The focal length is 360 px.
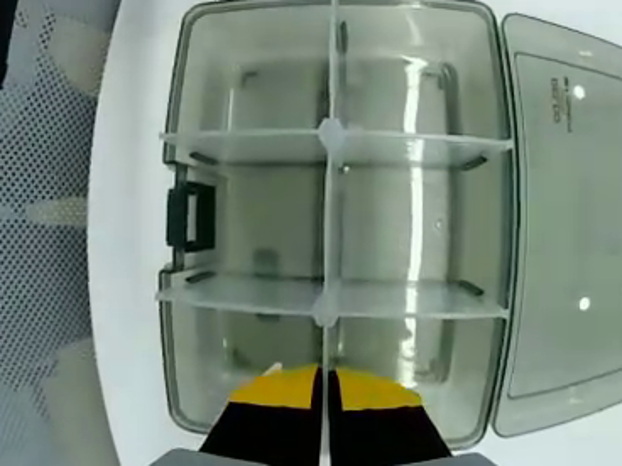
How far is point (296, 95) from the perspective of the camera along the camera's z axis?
152mm

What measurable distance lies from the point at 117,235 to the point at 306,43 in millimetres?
132

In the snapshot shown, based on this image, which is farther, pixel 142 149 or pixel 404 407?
pixel 142 149

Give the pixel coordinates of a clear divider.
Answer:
[333, 75]

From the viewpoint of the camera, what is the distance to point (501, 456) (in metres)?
0.14

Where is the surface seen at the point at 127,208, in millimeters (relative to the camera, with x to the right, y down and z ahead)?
(-94, -11, 165)

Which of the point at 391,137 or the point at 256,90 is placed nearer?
the point at 391,137

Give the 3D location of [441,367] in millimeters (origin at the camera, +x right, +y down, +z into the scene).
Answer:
(58, 61, 144)

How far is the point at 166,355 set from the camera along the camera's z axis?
11.4 centimetres

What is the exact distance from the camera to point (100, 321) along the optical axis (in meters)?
0.17

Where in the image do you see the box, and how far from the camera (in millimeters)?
(169, 100), 110 millimeters

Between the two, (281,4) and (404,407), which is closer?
(404,407)

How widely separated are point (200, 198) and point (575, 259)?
15.0 centimetres

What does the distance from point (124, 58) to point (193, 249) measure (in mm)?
126

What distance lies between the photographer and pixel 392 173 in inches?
5.79

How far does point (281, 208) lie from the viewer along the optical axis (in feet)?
0.51

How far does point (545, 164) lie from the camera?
11.2cm

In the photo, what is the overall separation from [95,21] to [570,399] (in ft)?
1.07

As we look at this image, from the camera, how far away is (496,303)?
0.11 metres
